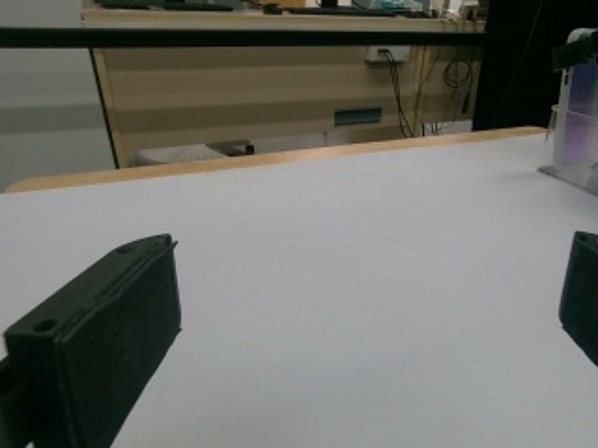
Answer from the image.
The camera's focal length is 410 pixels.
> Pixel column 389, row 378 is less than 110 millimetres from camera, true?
Nope
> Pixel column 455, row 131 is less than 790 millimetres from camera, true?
Nope
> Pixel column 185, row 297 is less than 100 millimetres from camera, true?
Nope
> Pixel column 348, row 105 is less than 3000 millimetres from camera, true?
Yep
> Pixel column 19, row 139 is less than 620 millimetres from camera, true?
Nope
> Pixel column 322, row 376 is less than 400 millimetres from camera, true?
Yep
